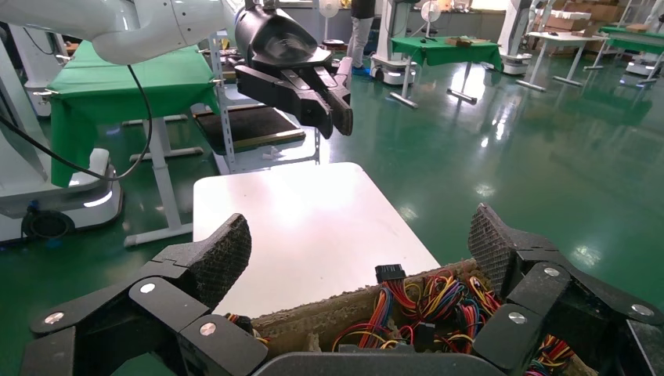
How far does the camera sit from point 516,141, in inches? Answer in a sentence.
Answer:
Seen from the camera, point 516,141 lies at a depth of 103.7 in.
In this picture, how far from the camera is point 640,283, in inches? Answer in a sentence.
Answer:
Measured from the camera, point 640,283 is 59.5 in away.
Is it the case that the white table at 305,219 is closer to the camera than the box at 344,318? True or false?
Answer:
False.
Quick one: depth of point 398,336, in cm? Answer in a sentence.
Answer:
Point 398,336 appears at a camera distance of 36.1 cm.
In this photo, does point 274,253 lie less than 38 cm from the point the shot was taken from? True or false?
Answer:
False.
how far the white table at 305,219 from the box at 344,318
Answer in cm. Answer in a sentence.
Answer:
The distance of the white table at 305,219 from the box at 344,318 is about 45.9 cm.
